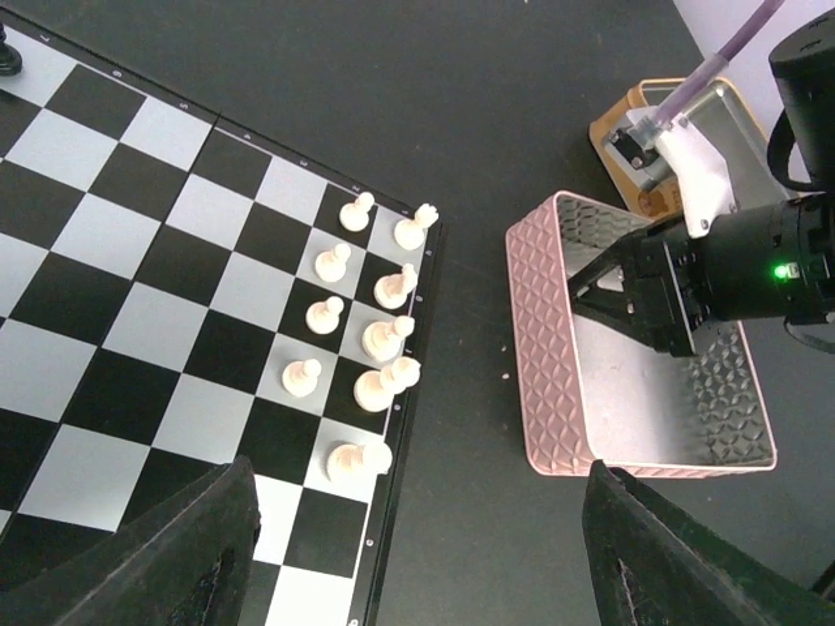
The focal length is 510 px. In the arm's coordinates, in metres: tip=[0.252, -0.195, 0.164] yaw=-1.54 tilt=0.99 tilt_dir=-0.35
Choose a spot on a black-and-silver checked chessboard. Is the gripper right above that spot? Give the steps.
Black-and-silver checked chessboard: pixel (163, 234)
Spot straight below the gripper: (256, 525)
Error right in the picture: about -0.059 m
Error up in the picture: about 0.120 m
Picture right, in the arm's axes = (cos(yaw), sin(yaw)) = (cos(-1.54), sin(-1.54)) = (0.031, -1.000)
Picture up, in the arm's axes = (-sin(yaw), cos(yaw)) = (1.000, 0.031)
Move = error right * picture right + error up * picture up = -0.059 * (0.031, -1.000) + 0.120 * (1.000, 0.031) = (0.118, 0.063) m
New position = tip + move = (0.252, -0.195) + (0.118, 0.063) = (0.370, -0.132) m
Length of the move = sqrt(0.118^2 + 0.063^2) = 0.134 m
Lined up (within 0.02 m)? 0.134 >= 0.02, so no
